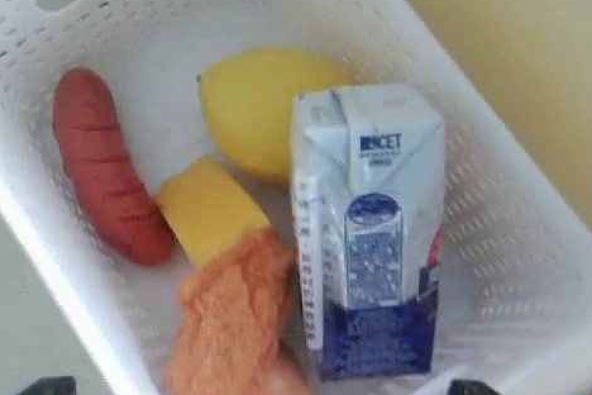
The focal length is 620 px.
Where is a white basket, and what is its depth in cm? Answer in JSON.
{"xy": [528, 275], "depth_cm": 22.2}
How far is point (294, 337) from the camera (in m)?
0.249
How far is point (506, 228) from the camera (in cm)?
21.6
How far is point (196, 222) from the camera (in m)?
0.247
